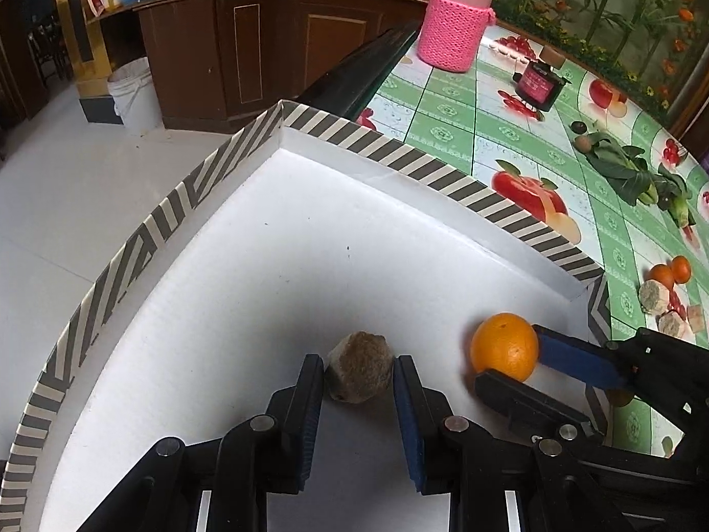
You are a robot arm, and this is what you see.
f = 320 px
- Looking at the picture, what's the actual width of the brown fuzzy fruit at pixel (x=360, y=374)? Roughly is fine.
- 25 mm
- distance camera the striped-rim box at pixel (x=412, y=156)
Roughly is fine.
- 165 mm
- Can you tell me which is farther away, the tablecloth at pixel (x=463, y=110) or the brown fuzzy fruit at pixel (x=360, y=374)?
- the tablecloth
